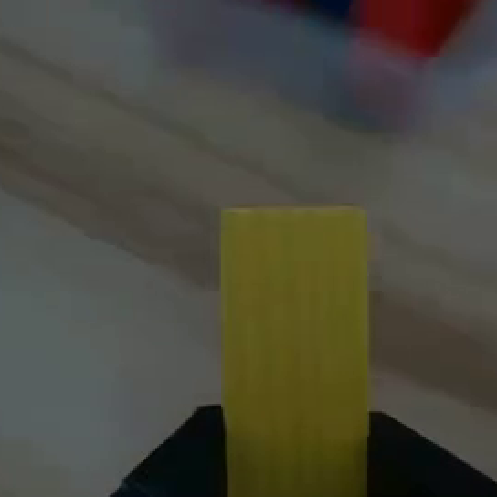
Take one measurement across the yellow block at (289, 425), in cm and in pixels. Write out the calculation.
Real size ≈ 2.2 cm
Endpoints: (225, 426), (366, 425)
Size in pixels = √((366 - 225)² + (426 - 425)²) = 141 px
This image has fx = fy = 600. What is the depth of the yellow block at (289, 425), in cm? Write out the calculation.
Depth = focal length · real size / size in pixels = 600 · 2.2 / 141 = 9.4 cm
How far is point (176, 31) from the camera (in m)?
0.229
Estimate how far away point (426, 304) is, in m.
0.227
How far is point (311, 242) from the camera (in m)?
0.095
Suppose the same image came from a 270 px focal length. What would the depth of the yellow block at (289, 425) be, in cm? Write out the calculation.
Depth = focal length · real size / size in pixels = 270 · 2.2 / 141 = 4.2 cm
